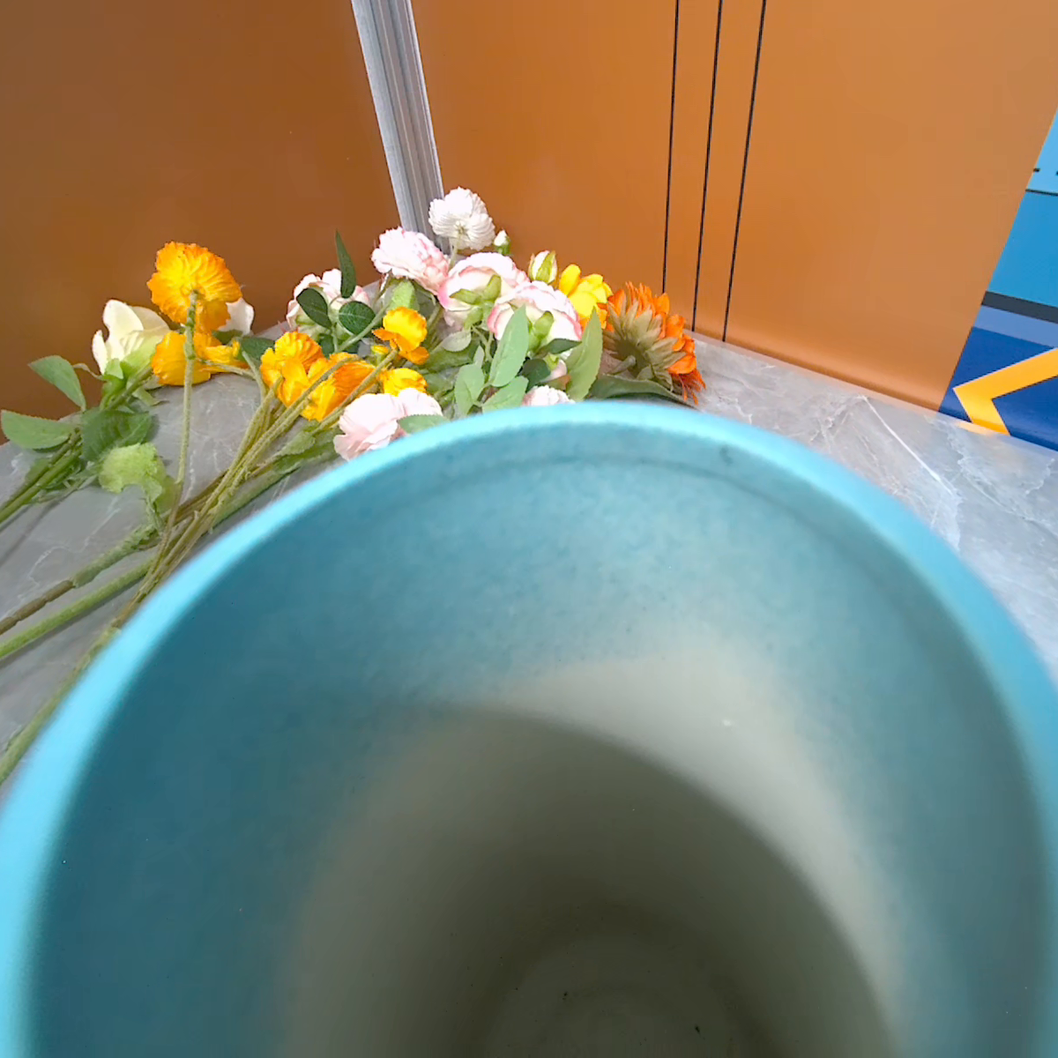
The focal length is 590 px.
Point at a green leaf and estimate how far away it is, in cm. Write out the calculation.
Pixel: (35, 431)
Opposite edges: (2, 426), (65, 440)
Span in pixels = sqrt((65 - 2)^2 + (440 - 426)^2) = 65 px
Physical span: about 4.8 cm
Depth = focal length * physical span / span in pixels = 590 * 4.8 / 65 = 43.6 cm
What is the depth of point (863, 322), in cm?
50.1
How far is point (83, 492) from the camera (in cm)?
41.6
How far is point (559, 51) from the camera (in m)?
0.54
